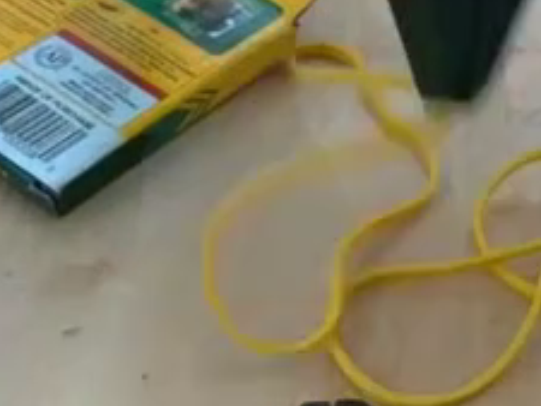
The crayon box at x=99, y=32 has a depth from the camera of 21.9 cm.
Between the surface at x=80, y=181 and the surface at x=347, y=82, the greater distance from the camera belongs to the surface at x=347, y=82.
Between the surface at x=256, y=306 and the surface at x=253, y=186, the lens is nearest to the surface at x=256, y=306.
The crayon box at x=99, y=32 lies at a distance from the surface at x=484, y=270 of about 12.1 cm.
